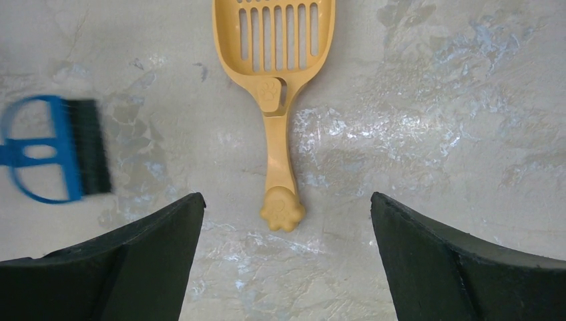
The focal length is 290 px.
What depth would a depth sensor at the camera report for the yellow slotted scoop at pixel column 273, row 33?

Around 27 centimeters.

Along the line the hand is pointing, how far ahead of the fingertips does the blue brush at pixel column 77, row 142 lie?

Around 15 centimeters.

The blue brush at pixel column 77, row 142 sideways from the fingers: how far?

22 centimeters to the left.

